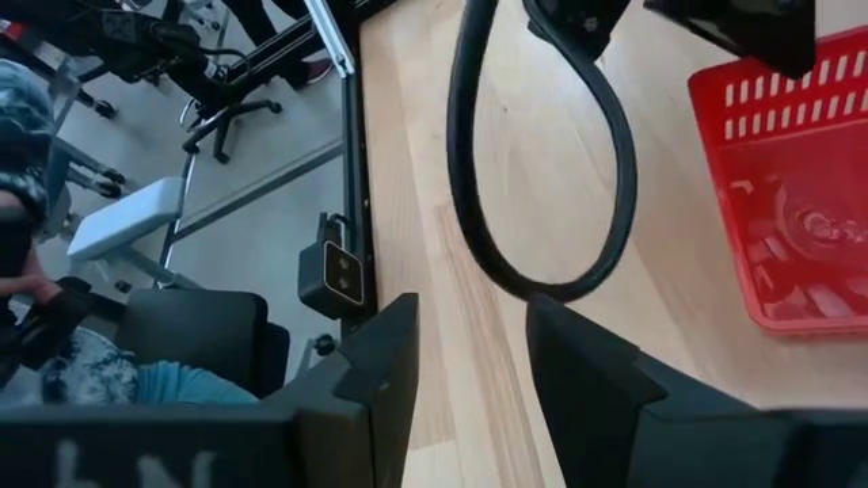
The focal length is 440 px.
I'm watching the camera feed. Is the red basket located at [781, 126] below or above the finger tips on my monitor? In the picture, the red basket located at [781, 126] is above the finger tips.
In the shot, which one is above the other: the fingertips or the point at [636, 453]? In the shot, the fingertips are above the point at [636, 453].
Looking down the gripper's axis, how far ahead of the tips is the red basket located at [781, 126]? About 16.1 centimeters, forward only.
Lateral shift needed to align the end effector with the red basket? Looks like 19.0 centimeters to the right.
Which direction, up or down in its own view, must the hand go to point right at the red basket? The answer is up.
